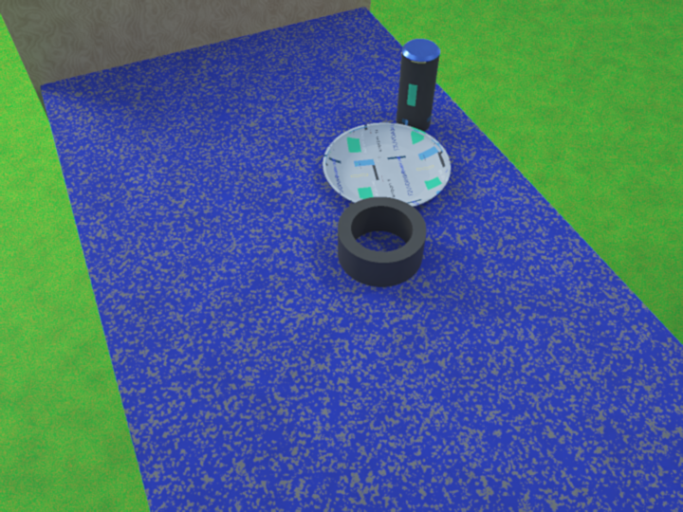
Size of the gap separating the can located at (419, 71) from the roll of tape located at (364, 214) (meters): 0.184
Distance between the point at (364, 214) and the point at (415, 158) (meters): 0.168
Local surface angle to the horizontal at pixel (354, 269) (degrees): 90
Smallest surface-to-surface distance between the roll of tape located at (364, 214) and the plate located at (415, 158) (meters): 0.004
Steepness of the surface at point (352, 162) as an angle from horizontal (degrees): 0
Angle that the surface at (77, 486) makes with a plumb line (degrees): 90
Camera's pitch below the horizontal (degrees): 50
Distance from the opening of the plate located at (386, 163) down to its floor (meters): 0.018
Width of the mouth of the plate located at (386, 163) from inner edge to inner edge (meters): 0.173
